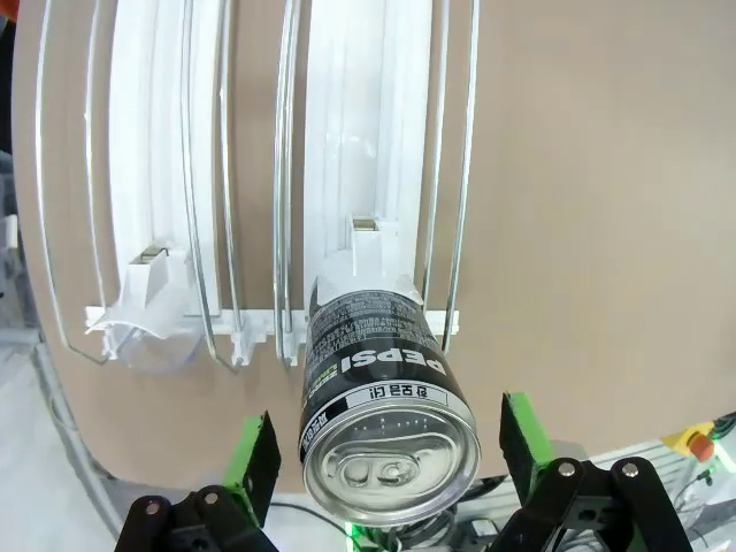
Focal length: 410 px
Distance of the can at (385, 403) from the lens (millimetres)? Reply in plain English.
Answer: The can at (385, 403) appears at a camera distance of 113 millimetres.
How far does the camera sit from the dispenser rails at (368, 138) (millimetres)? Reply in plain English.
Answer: The depth of the dispenser rails at (368, 138) is 216 millimetres.
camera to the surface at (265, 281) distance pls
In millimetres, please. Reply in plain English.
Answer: The distance from the camera to the surface at (265, 281) is 242 millimetres.
